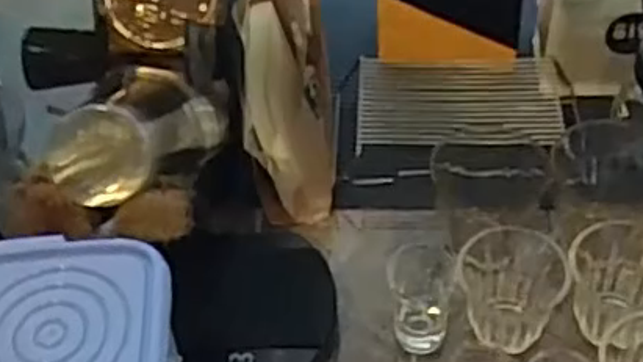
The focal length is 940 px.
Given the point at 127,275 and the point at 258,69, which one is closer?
the point at 127,275

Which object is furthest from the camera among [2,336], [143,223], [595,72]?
[595,72]

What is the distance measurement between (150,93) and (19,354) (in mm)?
237

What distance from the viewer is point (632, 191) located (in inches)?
26.13

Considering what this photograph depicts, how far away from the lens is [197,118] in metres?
0.628

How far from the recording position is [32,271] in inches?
17.79

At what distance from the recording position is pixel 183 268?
67.3 centimetres

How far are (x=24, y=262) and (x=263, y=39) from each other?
30.3 cm

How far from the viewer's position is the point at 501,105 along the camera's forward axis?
750mm

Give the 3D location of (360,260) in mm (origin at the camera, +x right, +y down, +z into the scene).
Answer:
(29, 58, 689)

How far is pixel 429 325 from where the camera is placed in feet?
2.069

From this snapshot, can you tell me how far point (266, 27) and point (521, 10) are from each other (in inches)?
8.54

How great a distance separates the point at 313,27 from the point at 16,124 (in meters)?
0.376

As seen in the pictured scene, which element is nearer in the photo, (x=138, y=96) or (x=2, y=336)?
(x=2, y=336)

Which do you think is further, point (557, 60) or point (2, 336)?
point (557, 60)

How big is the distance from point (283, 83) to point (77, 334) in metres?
0.320

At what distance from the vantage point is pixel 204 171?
70.3 centimetres

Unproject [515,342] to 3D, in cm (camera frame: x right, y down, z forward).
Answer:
(12.4, 10.3, 60.3)

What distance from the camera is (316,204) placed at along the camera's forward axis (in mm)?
707

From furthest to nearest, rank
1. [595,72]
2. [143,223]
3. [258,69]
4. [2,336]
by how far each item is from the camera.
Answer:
[595,72], [258,69], [143,223], [2,336]

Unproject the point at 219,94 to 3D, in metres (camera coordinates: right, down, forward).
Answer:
(-0.077, -0.065, 0.710)

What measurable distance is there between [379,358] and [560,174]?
0.178m

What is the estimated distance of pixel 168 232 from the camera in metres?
0.546
